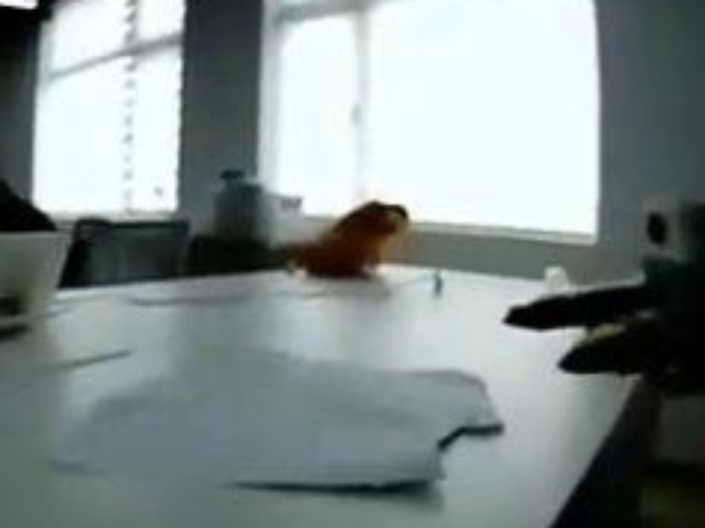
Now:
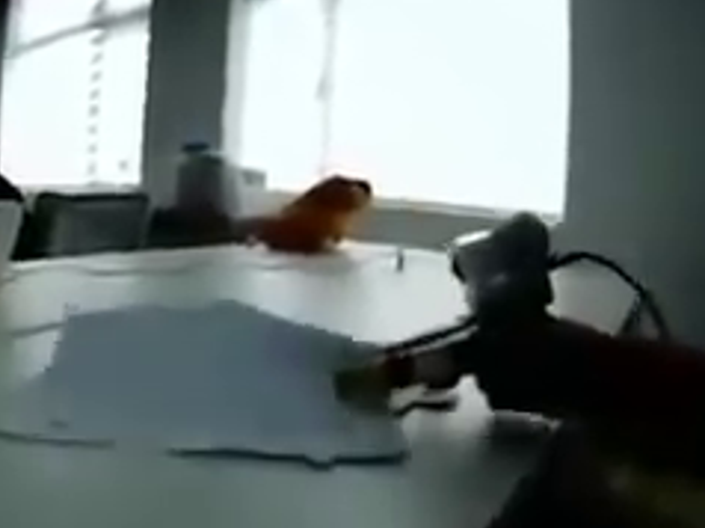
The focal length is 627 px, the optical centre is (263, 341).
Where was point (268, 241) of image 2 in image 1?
[306, 267]
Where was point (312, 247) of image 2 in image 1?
[350, 273]
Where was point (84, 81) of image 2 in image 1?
[118, 108]
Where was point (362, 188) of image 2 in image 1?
[399, 212]
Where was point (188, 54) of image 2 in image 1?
[221, 81]
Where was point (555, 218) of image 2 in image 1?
[590, 238]
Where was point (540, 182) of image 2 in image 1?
[572, 201]
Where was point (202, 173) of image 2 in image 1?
[240, 200]
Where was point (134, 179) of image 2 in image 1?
[171, 205]
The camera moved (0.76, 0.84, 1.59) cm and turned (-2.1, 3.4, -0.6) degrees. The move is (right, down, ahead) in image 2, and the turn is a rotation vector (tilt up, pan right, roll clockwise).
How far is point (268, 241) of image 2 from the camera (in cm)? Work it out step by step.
Same point in image 1: (306, 267)
Lens distortion: small
Without the rotation = (306, 267) rotated by (2.1, -3.4, 0.6) degrees = (270, 244)
Shift in y = 244 - 241 = 3 px, too small to triangulate
Depth by eye: about 187.9 cm
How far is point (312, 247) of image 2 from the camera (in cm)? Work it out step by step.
Same point in image 1: (350, 273)
Lens distortion: small
Without the rotation = (350, 273) rotated by (2.1, -3.4, 0.6) degrees = (313, 251)
Shift in y = 251 - 247 = 4 px, too small to triangulate
Depth by eye: about 184.1 cm
